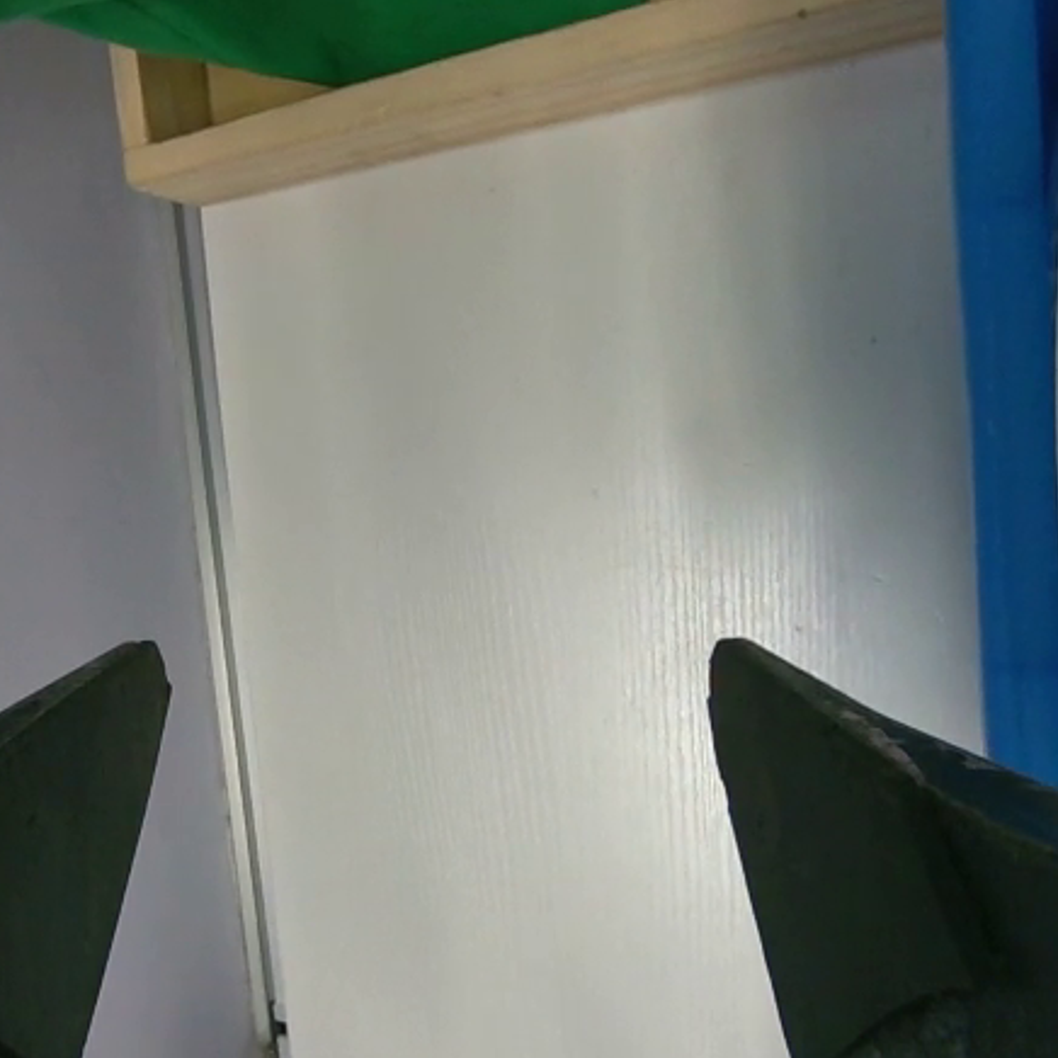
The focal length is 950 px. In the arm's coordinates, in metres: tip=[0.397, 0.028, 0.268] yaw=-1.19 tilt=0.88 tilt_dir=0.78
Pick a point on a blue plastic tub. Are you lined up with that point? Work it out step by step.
Blue plastic tub: pixel (1022, 18)
Spot straight below the gripper: (703, 526)
Offset right in the image: about 0.090 m
Offset up in the image: about 0.128 m
Image right, in the arm's axes = (cos(yaw), sin(yaw)) = (cos(-1.19), sin(-1.19)) = (0.372, -0.928)
Image up, in the arm's axes = (-sin(yaw), cos(yaw)) = (0.928, 0.372)
Move = offset right * image right + offset up * image up = 0.090 * (0.372, -0.928) + 0.128 * (0.928, 0.372) = (0.152, -0.036) m
New position = tip + move = (0.397, 0.028) + (0.152, -0.036) = (0.549, -0.008) m
Length of the move = sqrt(0.152^2 + (-0.036)^2) = 0.156 m
Lined up (within 0.02 m)? 0.156 >= 0.02, so no
